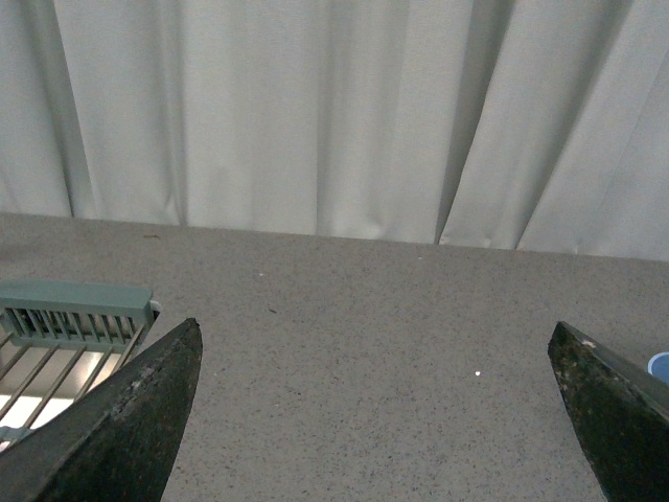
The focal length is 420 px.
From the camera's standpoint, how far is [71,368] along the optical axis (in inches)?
18.06

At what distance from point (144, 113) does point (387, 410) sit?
501mm

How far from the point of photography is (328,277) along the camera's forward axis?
22.52 inches

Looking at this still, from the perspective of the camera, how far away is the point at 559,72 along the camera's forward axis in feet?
1.71

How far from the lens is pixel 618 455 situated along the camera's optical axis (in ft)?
0.26

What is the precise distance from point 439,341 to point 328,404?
0.16m

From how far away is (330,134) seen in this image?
578 millimetres

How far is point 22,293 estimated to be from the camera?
1.539ft

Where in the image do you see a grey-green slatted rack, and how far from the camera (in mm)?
(74, 312), 463 mm

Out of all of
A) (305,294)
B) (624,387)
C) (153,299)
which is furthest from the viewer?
(305,294)

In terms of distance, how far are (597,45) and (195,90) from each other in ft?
1.66

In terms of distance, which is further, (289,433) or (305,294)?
(305,294)

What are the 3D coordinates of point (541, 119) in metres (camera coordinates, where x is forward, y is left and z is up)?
(0.555, -0.279, 0.184)

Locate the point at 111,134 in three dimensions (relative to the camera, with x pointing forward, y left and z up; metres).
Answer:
(0.589, 0.316, 0.175)

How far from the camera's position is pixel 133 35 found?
0.52 meters

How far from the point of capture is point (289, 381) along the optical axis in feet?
1.39

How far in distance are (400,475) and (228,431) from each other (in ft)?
0.51

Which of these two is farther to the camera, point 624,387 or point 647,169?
point 647,169
